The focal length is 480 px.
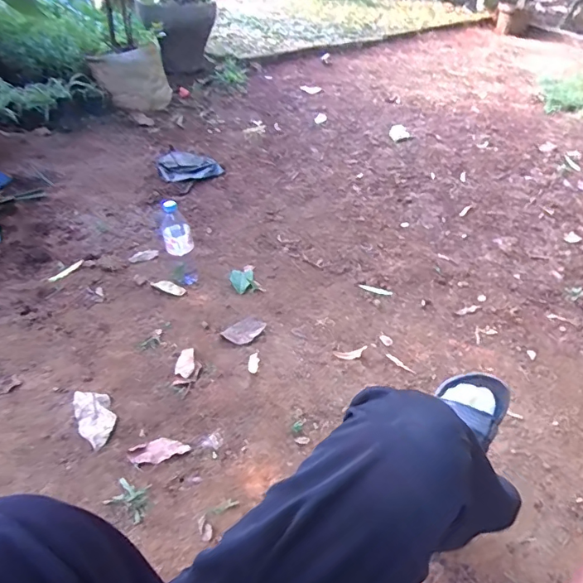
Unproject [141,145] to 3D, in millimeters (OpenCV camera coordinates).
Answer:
(-571, -555, 1820)

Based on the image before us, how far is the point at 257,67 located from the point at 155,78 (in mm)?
686

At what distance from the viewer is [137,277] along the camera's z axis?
1.265 metres

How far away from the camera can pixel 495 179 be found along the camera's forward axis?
1.780m

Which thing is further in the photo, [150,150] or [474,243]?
[150,150]

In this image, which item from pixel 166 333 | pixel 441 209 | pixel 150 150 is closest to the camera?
pixel 166 333

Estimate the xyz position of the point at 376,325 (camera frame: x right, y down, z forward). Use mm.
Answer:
(207, 82, 1168)

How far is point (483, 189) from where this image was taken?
1.720 meters

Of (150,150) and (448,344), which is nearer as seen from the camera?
(448,344)

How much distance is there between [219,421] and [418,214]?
0.993 metres

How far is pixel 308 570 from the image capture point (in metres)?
0.338

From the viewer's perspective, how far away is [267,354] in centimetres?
107.6

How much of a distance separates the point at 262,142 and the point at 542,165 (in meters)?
1.084

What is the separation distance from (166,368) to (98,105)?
132.8 centimetres

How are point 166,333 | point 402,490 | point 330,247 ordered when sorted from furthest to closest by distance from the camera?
1. point 330,247
2. point 166,333
3. point 402,490

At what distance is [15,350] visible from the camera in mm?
1038

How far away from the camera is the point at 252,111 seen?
210.3cm

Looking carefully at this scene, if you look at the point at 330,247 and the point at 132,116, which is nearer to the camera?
the point at 330,247

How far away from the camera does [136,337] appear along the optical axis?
43.22 inches

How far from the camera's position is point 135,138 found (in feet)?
6.031

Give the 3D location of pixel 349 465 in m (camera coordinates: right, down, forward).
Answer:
(0.042, 0.125, 0.343)

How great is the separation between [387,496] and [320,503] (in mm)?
48

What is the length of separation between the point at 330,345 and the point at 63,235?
847 mm
